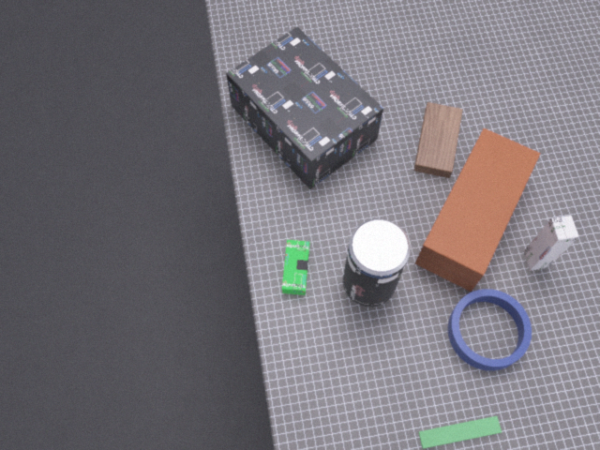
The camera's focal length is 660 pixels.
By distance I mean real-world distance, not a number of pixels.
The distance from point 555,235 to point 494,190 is 9.6 cm.
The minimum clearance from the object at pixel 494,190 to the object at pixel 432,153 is 1.0 cm.
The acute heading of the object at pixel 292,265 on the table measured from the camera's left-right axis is 85°.
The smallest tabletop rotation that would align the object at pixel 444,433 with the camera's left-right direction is 11°.
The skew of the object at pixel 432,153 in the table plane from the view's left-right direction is 77°.
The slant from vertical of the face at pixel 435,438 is 90°.
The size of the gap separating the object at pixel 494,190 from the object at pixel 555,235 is 3.7 cm.
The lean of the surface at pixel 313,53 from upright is 90°.
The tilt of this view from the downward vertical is 24°.
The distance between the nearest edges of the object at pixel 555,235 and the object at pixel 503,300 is 5.4 cm.
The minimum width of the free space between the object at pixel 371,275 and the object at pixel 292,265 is 4.4 cm.
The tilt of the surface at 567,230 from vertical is 90°.
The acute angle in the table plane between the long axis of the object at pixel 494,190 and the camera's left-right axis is 61°.
